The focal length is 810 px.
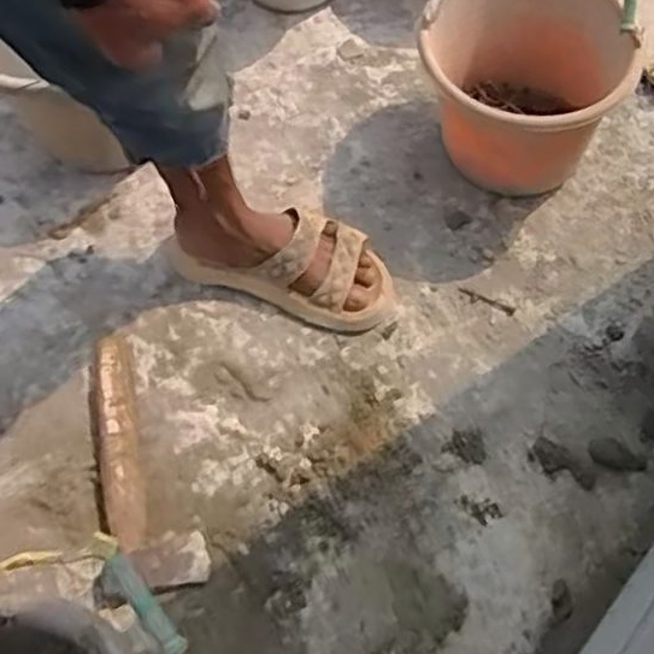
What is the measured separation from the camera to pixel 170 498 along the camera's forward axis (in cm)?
85.2

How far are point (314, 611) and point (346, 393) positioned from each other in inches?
8.61

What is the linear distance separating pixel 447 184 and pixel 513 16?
252 mm

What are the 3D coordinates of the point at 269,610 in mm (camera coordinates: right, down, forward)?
(-49, 254, 797)

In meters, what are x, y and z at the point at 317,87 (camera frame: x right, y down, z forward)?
(-0.014, -0.337, 1.121)

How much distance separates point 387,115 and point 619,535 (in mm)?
614

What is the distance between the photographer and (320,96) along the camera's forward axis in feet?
3.656

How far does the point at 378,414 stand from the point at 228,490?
0.557 ft

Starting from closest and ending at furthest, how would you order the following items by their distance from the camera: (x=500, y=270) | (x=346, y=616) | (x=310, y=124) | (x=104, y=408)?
(x=346, y=616) → (x=104, y=408) → (x=500, y=270) → (x=310, y=124)

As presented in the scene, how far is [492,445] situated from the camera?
86.7 centimetres

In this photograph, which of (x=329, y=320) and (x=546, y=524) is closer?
(x=546, y=524)

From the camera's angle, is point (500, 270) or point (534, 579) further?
point (500, 270)

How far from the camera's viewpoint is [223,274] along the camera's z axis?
0.942 metres

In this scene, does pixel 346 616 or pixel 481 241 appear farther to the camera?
pixel 481 241

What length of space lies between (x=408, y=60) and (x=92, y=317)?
561mm

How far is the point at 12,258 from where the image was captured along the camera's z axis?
3.252 ft

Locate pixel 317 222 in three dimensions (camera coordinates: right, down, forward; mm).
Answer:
(-10, -123, 950)

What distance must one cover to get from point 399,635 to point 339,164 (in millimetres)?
561

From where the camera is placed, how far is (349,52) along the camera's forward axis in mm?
1145

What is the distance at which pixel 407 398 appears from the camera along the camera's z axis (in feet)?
2.942

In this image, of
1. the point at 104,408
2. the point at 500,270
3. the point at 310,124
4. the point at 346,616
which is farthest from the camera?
the point at 310,124

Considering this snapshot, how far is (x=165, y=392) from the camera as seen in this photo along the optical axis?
0.902 metres

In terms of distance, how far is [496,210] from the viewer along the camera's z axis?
1013mm
